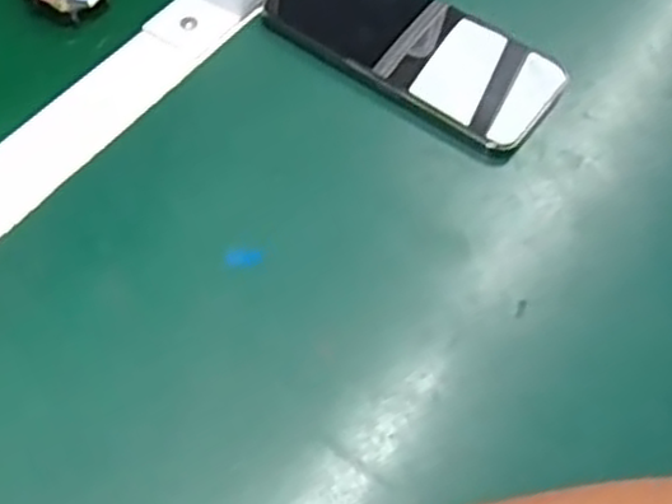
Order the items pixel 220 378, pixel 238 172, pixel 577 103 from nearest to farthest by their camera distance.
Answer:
pixel 220 378
pixel 238 172
pixel 577 103

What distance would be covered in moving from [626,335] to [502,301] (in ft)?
0.194

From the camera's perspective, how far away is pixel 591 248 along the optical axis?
1.482 feet

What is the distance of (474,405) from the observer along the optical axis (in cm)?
39.5

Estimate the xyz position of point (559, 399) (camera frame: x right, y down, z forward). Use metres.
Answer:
(0.094, 0.063, 0.403)

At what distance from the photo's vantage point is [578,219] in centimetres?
46.0

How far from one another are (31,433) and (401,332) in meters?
0.165

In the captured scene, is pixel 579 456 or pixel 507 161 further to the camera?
pixel 507 161

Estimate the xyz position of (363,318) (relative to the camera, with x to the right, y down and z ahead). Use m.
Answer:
(0.012, 0.030, 0.412)

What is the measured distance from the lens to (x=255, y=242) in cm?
41.7

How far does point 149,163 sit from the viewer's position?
435 mm

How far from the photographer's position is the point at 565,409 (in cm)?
40.2

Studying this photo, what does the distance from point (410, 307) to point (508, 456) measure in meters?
0.077

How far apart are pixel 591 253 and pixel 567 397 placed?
8.0 cm

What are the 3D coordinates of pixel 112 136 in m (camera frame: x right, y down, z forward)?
(-0.111, -0.057, 0.443)

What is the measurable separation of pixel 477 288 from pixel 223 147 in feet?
0.457

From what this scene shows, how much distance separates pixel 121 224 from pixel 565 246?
211 millimetres

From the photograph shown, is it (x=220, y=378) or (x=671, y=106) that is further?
(x=671, y=106)

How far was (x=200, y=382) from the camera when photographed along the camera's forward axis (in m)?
0.382

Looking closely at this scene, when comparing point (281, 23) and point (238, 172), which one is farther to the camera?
point (281, 23)

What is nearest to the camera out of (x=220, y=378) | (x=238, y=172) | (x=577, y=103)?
(x=220, y=378)

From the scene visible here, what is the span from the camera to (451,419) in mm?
390

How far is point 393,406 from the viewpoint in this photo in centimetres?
39.3
